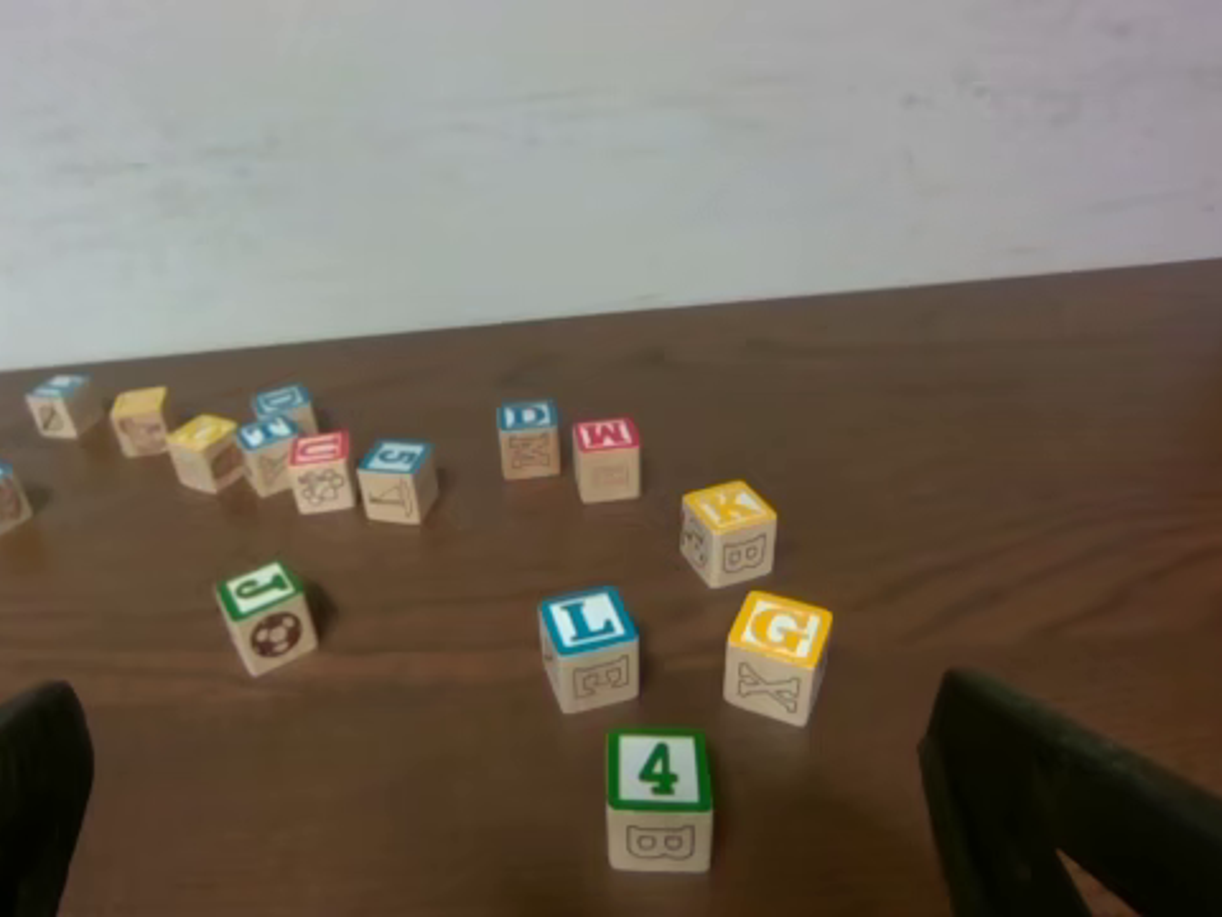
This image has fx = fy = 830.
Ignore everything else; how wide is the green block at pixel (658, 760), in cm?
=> 3.0
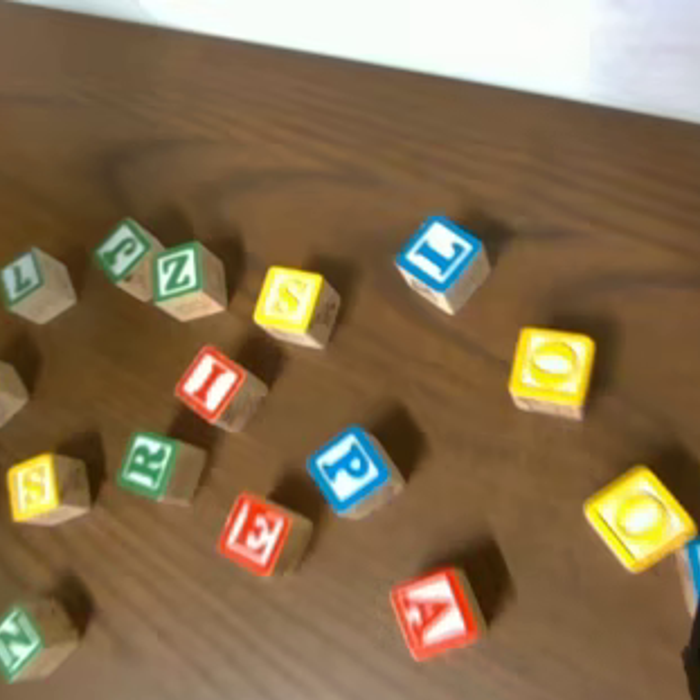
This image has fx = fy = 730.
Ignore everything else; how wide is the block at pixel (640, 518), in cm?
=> 3.0
